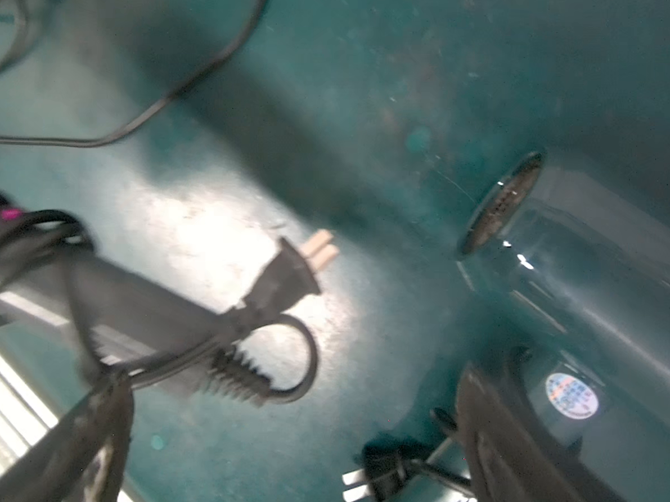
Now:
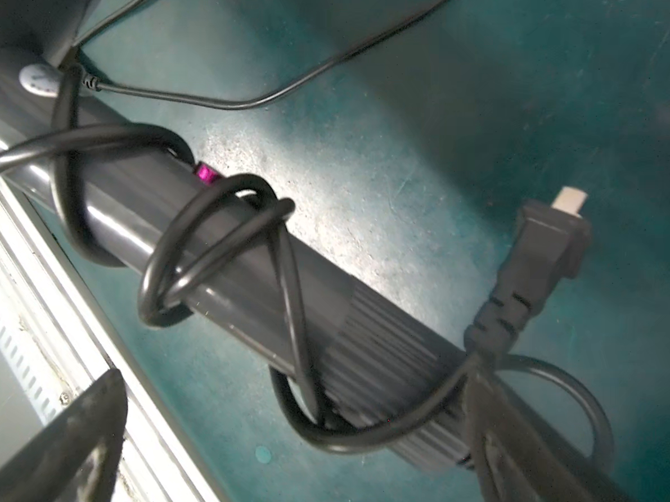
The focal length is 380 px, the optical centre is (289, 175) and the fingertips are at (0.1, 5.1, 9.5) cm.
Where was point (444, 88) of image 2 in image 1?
[249, 111]
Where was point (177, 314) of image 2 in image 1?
out of view
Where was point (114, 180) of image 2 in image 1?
out of view
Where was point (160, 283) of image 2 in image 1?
out of view
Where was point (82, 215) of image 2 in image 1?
out of view
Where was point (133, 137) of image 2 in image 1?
out of view
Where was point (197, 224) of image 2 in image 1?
out of view
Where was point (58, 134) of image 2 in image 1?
out of view
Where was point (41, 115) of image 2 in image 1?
out of view
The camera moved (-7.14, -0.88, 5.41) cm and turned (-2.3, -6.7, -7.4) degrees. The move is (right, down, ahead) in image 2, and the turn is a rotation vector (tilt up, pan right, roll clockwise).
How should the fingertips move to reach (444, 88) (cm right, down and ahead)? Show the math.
Match in image 1: (249, 111)
Lens distortion: small
Without the rotation = (249, 111) rotated by (2.3, 6.7, 7.4) degrees = (303, 94)
Shift in x = 303 - 444 = -141 px
Pixels from centre = 303 - 289 = 14 px
Depth = (focal length * move right - pixels from centre * move ahead) / shift = (380 * (-7.14) - 14 * 5.41) / (-141) = (-2713.2 - 75.74) / (-141) = -2788.94 / (-141) = 19.8 cm
Right of the camera ≈ 8.1 cm
Down from the camera ≈ -4.2 cm
Offset = (right, down, depth) - fingertips = (8.1, -4.2, 19.8) - (0.1, 5.1, 9.5) = (8.0, -9.3, 10.3) cm
Between the fingers? no
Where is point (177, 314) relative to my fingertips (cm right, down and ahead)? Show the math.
Match in image 1: out of view, so can't triangulate
Depth by eye ≈ 11.1 cm
Right of the camera ≈ -3.3 cm
Down from the camera ≈ 3.8 cm
Offset = (right, down, depth) - fingertips = (-3.3, 3.8, 11.1) - (0.1, 5.1, 9.5) = (-3.4, -1.3, 1.6) cm
Between the fingers? no
